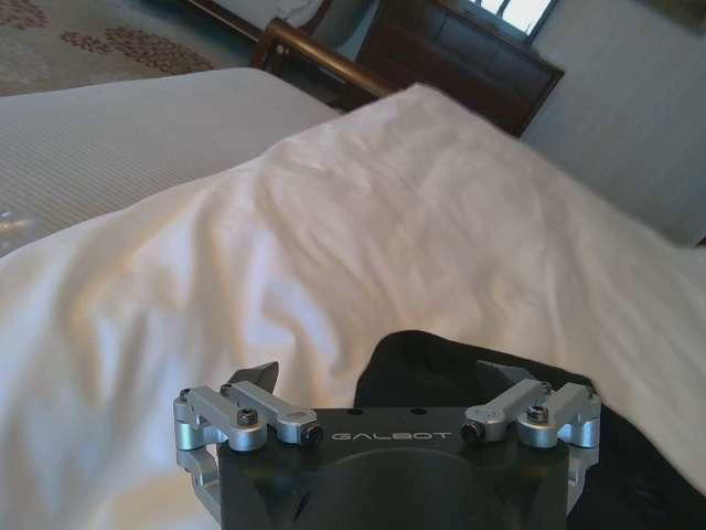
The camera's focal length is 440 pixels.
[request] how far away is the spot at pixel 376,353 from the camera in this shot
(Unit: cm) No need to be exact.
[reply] It's about 33 cm away.
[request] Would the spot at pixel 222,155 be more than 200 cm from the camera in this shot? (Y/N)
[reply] N
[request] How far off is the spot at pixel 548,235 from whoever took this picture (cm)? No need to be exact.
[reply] Somewhere near 71 cm.
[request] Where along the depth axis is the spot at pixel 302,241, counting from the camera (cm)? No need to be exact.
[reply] Depth: 40 cm.
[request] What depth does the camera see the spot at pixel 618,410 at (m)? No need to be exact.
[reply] 0.43 m from the camera.
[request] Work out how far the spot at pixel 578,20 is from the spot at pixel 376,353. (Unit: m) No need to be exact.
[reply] 3.04 m or so.
